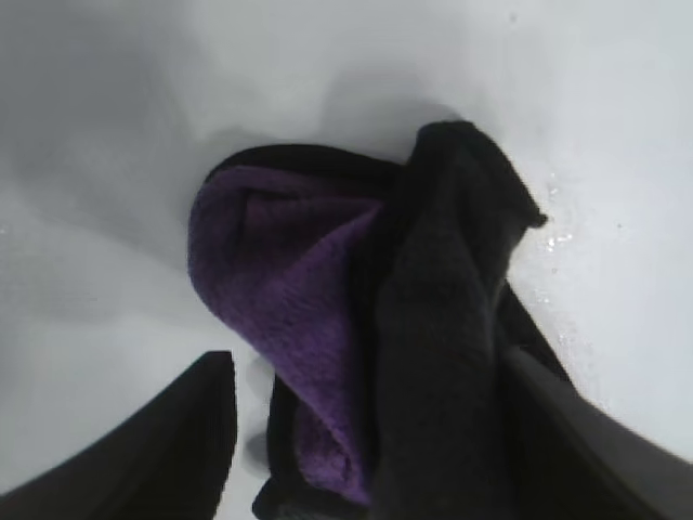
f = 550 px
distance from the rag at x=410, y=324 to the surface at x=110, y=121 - 92 millimetres
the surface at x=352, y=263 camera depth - 126 millimetres
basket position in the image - not in the image
